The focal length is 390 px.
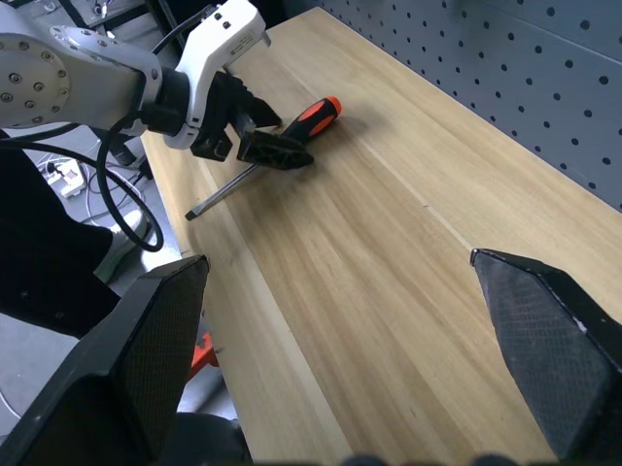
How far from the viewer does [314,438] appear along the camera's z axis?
0.222 m

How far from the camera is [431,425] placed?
21.3 cm

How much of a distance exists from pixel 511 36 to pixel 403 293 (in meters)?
0.205

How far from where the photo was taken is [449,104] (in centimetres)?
36.4

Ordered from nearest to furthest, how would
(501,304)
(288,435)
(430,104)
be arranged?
(501,304) < (288,435) < (430,104)

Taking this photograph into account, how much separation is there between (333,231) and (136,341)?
0.806 ft

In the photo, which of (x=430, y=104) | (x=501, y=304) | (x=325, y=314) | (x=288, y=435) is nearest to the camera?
(x=501, y=304)

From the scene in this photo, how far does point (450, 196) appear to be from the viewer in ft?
0.985

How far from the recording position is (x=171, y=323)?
3.12 inches

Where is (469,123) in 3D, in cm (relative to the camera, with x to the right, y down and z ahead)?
(14.7, -9.8, 34.3)

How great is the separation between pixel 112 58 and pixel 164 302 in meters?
0.240

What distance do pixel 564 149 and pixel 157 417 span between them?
31.6 centimetres

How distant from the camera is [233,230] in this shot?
332 mm

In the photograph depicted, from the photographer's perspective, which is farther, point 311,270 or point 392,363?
point 311,270

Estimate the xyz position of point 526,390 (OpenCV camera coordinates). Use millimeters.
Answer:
(46, 33, 80)

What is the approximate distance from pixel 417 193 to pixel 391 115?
10.5cm

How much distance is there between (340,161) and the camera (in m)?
0.349

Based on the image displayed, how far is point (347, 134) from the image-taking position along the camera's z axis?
14.54 inches

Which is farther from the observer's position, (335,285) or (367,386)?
(335,285)

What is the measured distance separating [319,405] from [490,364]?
0.342ft

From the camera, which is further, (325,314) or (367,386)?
(325,314)

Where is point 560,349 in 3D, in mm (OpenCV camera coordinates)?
(46, 21, 69)

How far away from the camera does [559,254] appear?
25.3cm
